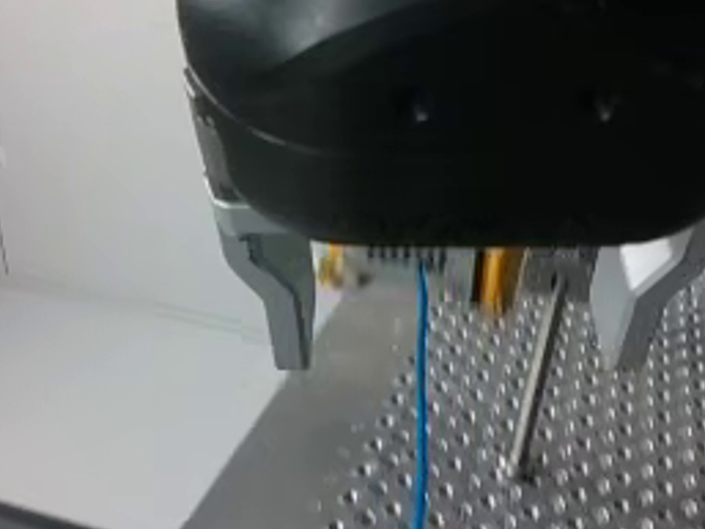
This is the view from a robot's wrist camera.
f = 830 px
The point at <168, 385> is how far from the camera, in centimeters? Roughly 151.7cm from the viewpoint.
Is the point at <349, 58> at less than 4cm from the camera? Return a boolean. False
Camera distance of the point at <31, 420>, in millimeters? Its depth is about 1407mm.
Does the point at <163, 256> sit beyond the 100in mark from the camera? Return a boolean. False
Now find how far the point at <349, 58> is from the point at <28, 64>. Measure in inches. About 63.2in apart.
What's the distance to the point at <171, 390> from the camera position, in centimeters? I'd estimate 150.2cm.
